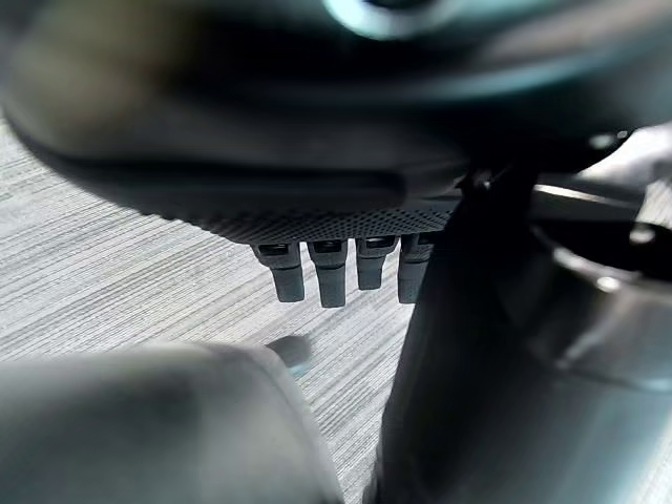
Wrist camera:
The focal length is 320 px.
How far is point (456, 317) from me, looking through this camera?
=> 6.2 centimeters
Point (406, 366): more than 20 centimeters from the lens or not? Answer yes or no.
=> no
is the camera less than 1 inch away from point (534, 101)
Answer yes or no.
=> no
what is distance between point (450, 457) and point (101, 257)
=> 57.4 centimeters
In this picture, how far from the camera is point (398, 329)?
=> 59.3 centimeters
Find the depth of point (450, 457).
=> 6.6 centimeters
